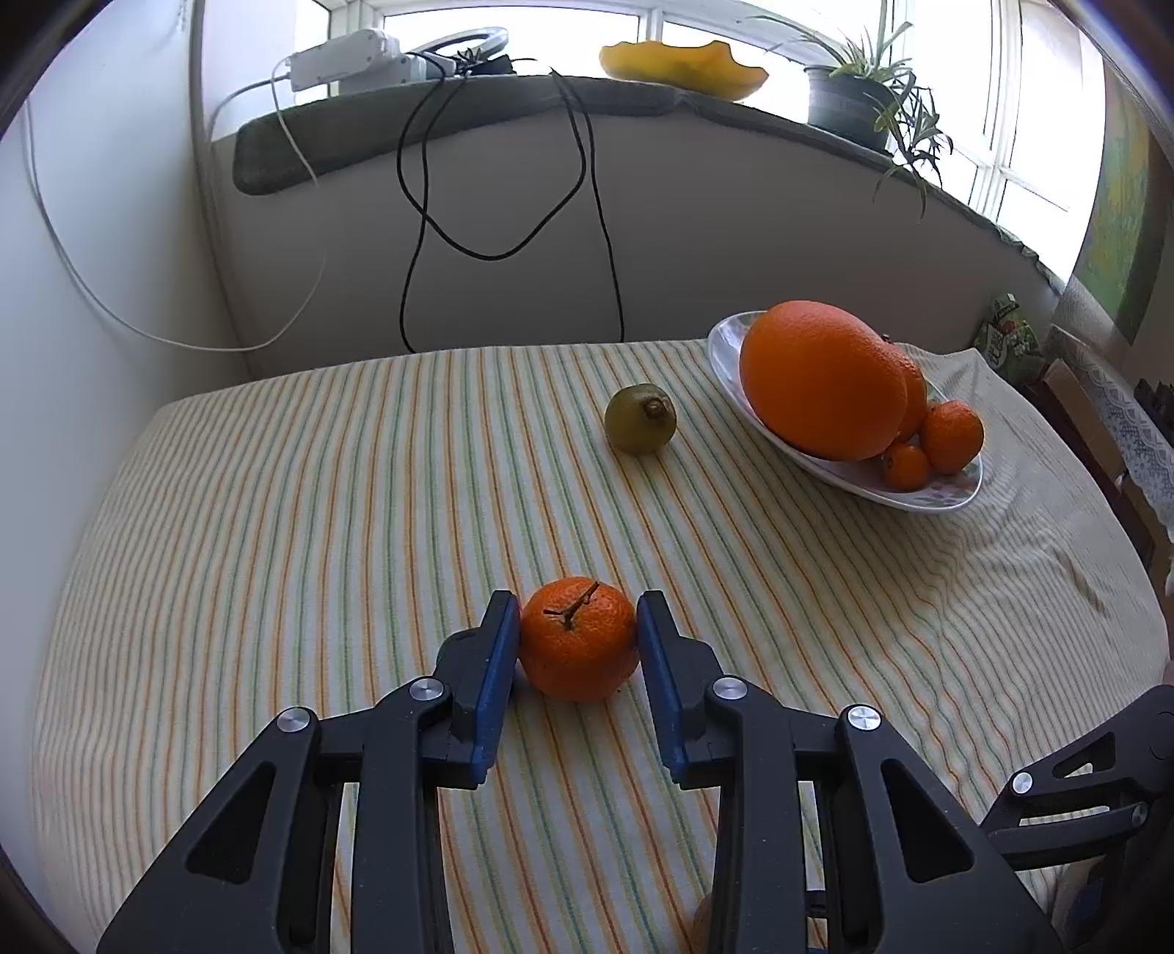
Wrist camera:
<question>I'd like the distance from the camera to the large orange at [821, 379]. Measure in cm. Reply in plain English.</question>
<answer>The distance from the camera to the large orange at [821, 379] is 14.5 cm.</answer>
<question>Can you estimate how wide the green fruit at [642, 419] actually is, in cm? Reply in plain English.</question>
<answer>From the image, the width of the green fruit at [642, 419] is estimated at 3.2 cm.</answer>
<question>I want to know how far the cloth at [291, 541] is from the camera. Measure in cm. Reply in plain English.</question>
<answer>The range from the camera to the cloth at [291, 541] is 16.2 cm.</answer>
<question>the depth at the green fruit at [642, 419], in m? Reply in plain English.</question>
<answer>Looking through the camera, the green fruit at [642, 419] is about 0.191 m away.</answer>
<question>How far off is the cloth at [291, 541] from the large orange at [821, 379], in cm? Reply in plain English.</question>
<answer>The 3D distance between the large orange at [821, 379] and the cloth at [291, 541] comes to 21.9 cm.</answer>
